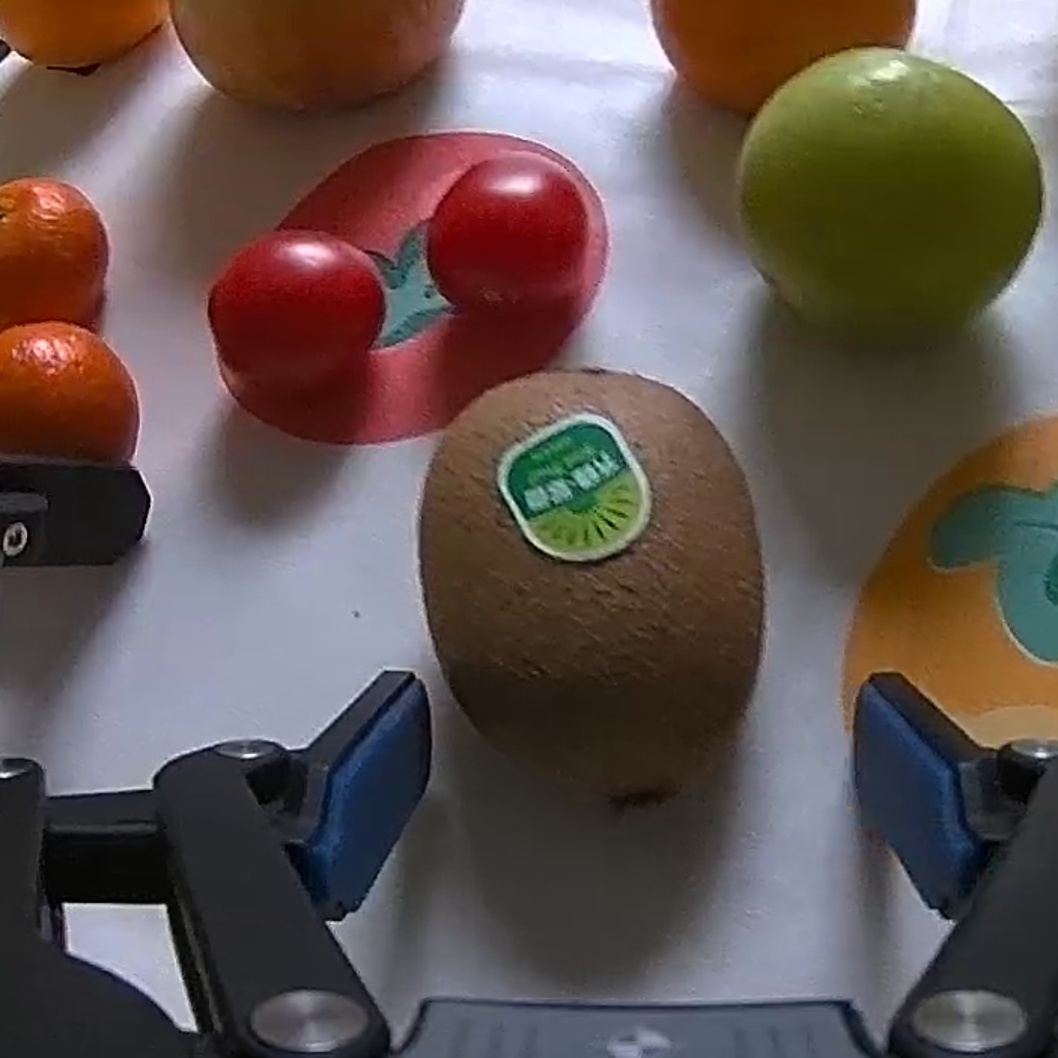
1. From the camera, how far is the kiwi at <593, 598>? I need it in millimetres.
Its depth is about 145 millimetres.
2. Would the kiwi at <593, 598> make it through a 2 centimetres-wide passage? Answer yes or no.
No
